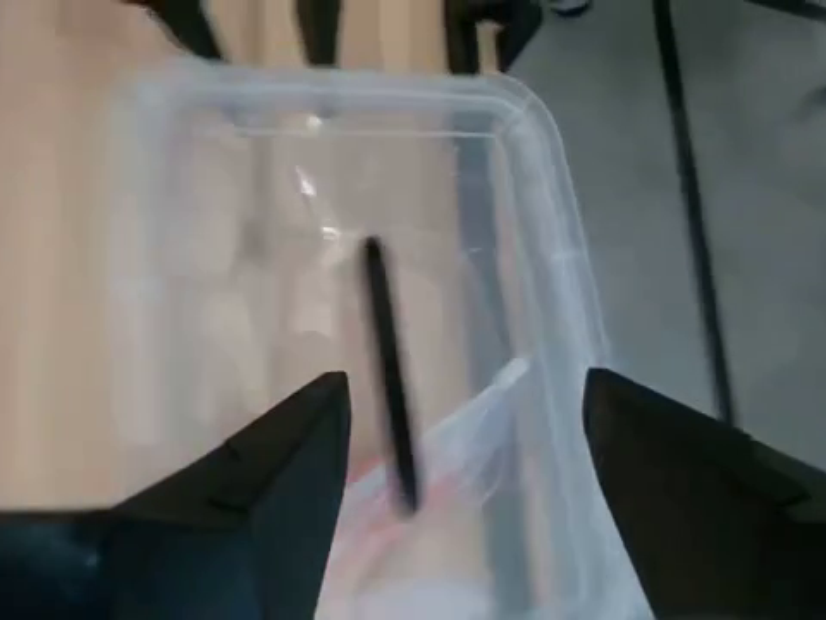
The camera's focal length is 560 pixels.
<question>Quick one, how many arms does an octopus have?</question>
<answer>An octopus has eight arms.</answer>
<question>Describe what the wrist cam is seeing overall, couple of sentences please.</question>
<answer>The view looks down on a clear plastic bin, with dark gripper fingers at the lower left and right. A thin black stick-like object and some crumpled clear plastic with a reddish patch show in the bin area. The surface on the left is light wood-coloured, the right side is grey, and the image is fairly blurry.</answer>
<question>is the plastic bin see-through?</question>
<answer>Yes, the bin is see-through.</answer>
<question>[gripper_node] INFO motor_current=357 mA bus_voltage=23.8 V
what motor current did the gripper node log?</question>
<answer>357 mA</answer>
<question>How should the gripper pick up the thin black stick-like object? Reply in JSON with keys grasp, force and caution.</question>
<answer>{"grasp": "close the fingers across its narrow width, near the middle", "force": "gentle", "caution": "avoid bumping the bin walls or snagging the clear plastic"}</answer>
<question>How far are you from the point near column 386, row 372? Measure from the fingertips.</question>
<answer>9.9 inches</answer>
